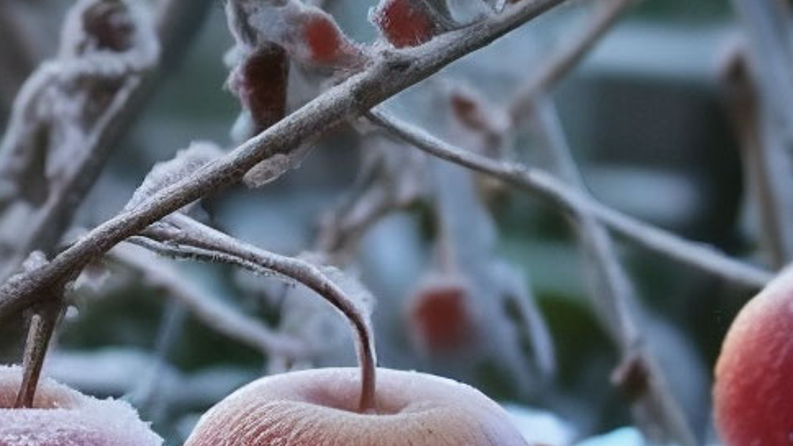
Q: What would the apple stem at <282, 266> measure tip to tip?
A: I make the apple stem at <282, 266> about 4.7 cm.
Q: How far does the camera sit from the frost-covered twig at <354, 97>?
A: Approximately 55.2 cm.
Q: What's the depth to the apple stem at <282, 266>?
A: The apple stem at <282, 266> sits about 57.8 cm away.
